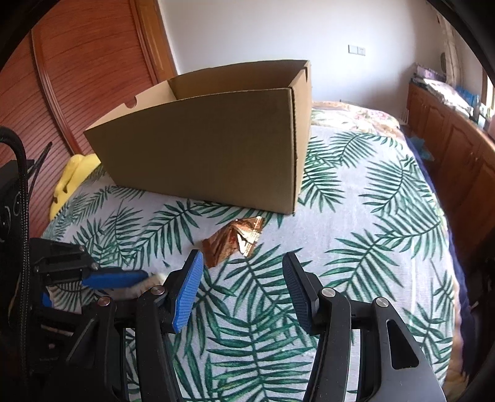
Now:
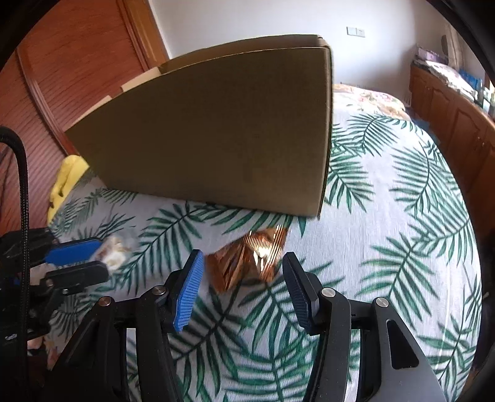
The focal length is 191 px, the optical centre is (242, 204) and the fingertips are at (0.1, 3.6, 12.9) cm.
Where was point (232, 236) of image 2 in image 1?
[223, 226]
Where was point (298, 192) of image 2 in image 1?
[276, 196]
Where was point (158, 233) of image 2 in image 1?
[163, 223]
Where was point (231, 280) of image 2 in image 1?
[219, 257]
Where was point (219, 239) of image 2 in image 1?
[213, 228]
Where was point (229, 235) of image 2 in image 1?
[221, 225]
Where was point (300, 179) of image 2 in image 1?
[276, 186]
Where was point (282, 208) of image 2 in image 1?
[264, 207]
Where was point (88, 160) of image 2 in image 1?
[102, 162]
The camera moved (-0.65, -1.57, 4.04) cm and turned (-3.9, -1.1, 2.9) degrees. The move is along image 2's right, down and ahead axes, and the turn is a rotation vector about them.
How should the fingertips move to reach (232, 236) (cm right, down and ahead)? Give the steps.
Same point in image 1: (223, 226)
Lens distortion: small
Corrected for the turn = (223, 226) rotated by (3.9, 1.1, -2.9) degrees = (228, 214)
Shift in y = 214 - 236 = -22 px
Pixels from centre = 214 - 204 = 10 px
Depth = (focal length * move down - pixels from centre * move ahead) / shift = (191 * (-1.57) - 10 * 4.04) / (-22) = (-299.87 - 40.4) / (-22) = -340.27 / (-22) = 15.5 cm
Right of the camera = (x - centre x) * depth / focal length = (232 - 242) * 15.5 / 191 = -0.8 cm
Down from the camera = (y - centre y) * depth / focal length = (236 - 204) * 15.5 / 191 = 2.6 cm
Offset = (right, down, depth) - fingertips = (-0.8, 2.6, 15.5) - (0.1, 3.6, 12.9) = (-0.9, -1.0, 2.6) cm
If I closed now, would that point be between the fingertips? no
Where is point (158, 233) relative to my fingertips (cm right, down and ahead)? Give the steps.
Same point in image 1: (163, 223)
Lens distortion: small
Corrected for the turn = (163, 223) rotated by (3.9, 1.1, -2.9) degrees = (168, 214)
Shift in y = 214 - 233 = -19 px
Pixels from centre = 214 - 204 = 10 px
Depth = (focal length * move down - pixels from centre * move ahead) / shift = (191 * (-1.57) - 10 * 4.04) / (-19) = (-299.87 - 40.4) / (-19) = -340.27 / (-19) = 17.9 cm
Right of the camera ~ -8.5 cm
Down from the camera ~ 2.9 cm
Offset = (right, down, depth) - fingertips = (-8.5, 2.9, 17.9) - (0.1, 3.6, 12.9) = (-8.6, -0.7, 5.0) cm
If I closed now, would that point be between the fingertips? no
